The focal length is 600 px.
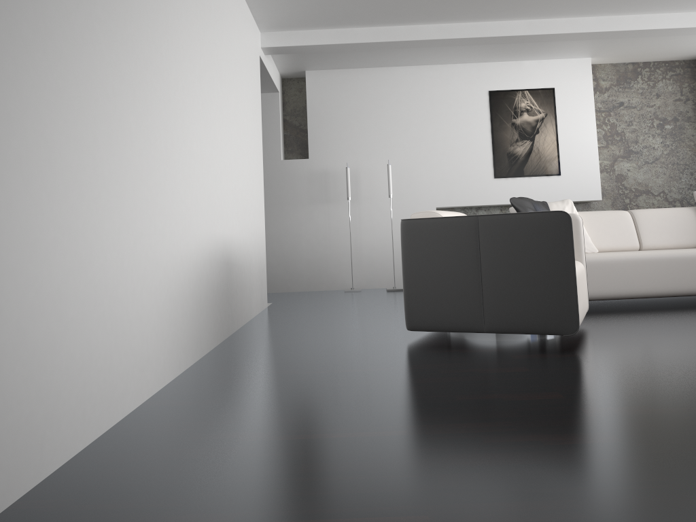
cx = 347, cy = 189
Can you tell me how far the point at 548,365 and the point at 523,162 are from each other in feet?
14.7

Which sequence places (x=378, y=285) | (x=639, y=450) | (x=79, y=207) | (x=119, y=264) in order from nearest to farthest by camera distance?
(x=639, y=450) → (x=79, y=207) → (x=119, y=264) → (x=378, y=285)

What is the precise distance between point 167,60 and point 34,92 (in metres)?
1.18

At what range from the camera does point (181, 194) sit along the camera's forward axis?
9.13 ft

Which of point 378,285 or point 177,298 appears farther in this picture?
point 378,285

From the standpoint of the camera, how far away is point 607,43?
633 centimetres

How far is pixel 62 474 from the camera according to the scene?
5.00ft

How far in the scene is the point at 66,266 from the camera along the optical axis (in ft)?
5.43

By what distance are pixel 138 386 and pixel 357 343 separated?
135cm

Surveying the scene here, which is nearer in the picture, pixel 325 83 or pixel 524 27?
pixel 524 27

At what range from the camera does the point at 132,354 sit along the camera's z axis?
211cm

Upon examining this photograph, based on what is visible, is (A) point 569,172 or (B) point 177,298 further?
(A) point 569,172

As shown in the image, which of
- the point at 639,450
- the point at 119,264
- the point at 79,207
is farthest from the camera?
the point at 119,264

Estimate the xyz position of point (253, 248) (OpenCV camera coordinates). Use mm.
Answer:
(-737, 461, 4653)

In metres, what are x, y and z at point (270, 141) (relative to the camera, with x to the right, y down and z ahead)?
(-0.88, -0.54, 6.80)

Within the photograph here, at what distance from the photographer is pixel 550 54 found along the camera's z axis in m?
6.64

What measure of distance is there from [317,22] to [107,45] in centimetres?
353

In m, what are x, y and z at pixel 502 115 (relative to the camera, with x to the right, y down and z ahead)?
(1.75, -0.84, 6.78)

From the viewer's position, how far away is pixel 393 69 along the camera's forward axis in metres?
6.84

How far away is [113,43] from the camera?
81.2 inches

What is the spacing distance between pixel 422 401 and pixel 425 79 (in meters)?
5.21

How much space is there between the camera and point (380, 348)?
3.06 m

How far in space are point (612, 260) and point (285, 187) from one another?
3646mm
